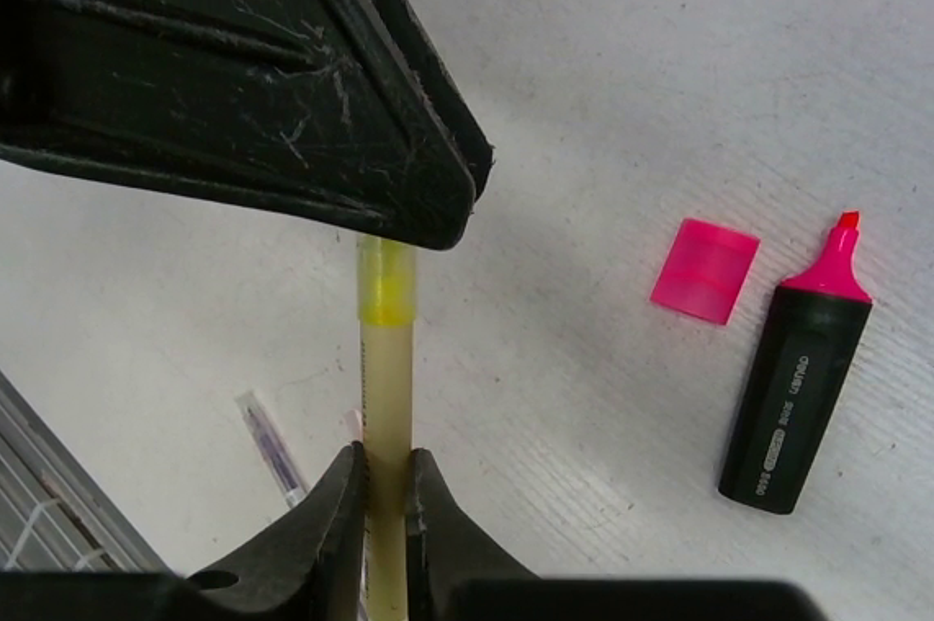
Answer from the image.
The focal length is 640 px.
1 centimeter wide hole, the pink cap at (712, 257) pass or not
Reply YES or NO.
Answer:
NO
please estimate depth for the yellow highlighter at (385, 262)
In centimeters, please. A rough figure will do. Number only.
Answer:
12
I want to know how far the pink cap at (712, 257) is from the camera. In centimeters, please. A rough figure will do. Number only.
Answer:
21
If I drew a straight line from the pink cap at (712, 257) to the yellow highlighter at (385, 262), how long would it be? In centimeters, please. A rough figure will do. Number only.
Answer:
14
